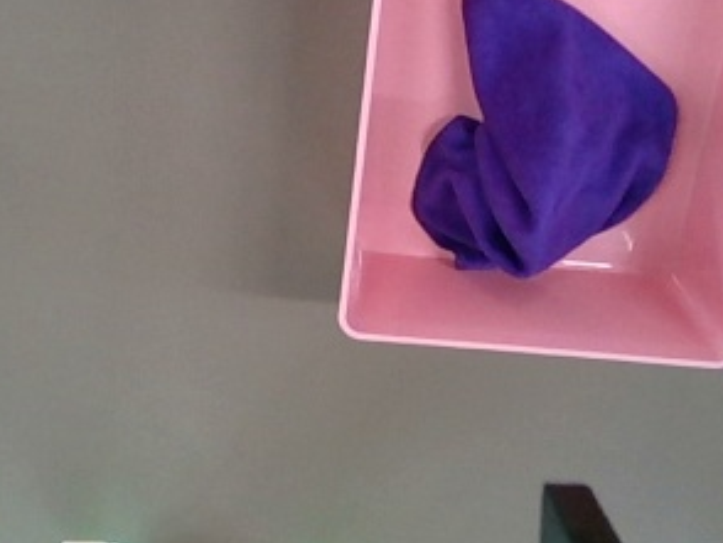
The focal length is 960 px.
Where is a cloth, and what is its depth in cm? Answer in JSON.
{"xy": [569, 146], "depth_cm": 56.4}
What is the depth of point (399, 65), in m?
0.60
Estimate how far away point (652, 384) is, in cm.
68.1
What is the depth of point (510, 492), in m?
0.71
